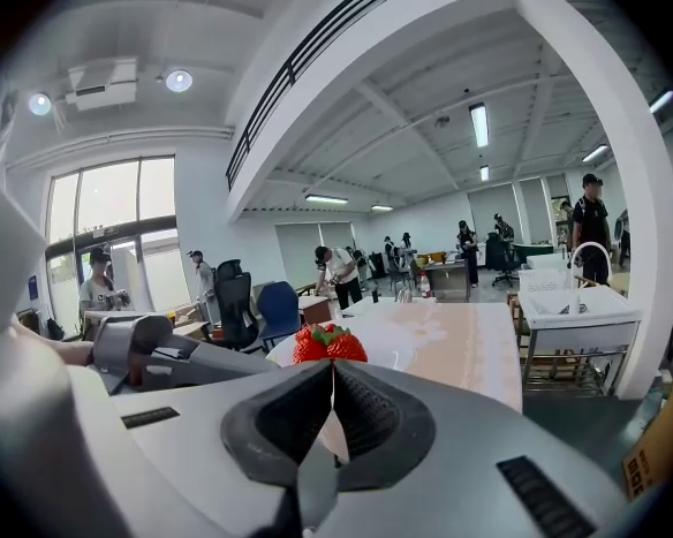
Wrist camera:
point x=324, y=122 depth: 1.80 m.
the strawberries located at x=327, y=345 range from camera: 0.16 m.
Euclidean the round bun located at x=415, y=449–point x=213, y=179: Not in view.
